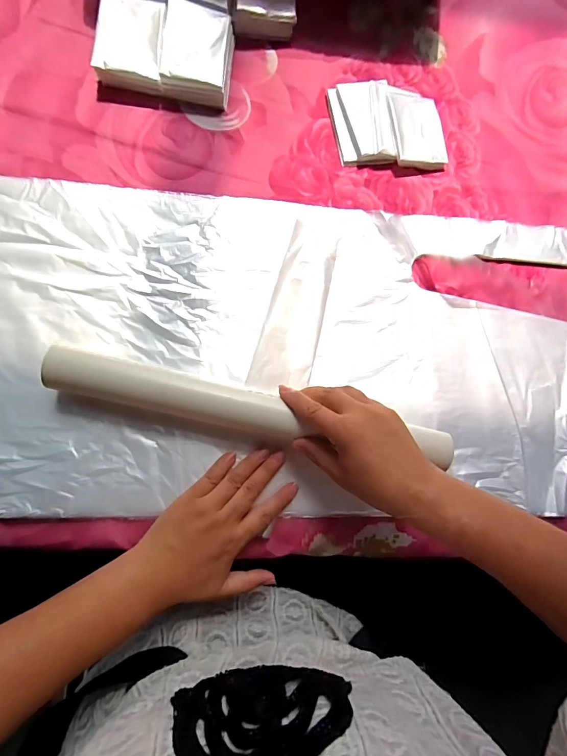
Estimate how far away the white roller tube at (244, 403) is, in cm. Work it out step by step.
Edge pixels: (40, 364), (454, 459)
True size: about 37.6 cm
Apparent size = sqrt((454 - 40)^2 + (459 - 364)^2) = 425 px
Focal length: about 380 px
Depth = focal length * true size / apparent size = 380 * 37.6 / 425 = 33.6 cm
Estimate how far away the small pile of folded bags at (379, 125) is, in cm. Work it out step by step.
Edge pixels: (332, 125), (442, 125)
True size: about 12.0 cm
Apparent size = 442 - 332 = 110 px
Depth = focal length * true size / apparent size = 380 * 12.0 / 110 = 41.5 cm
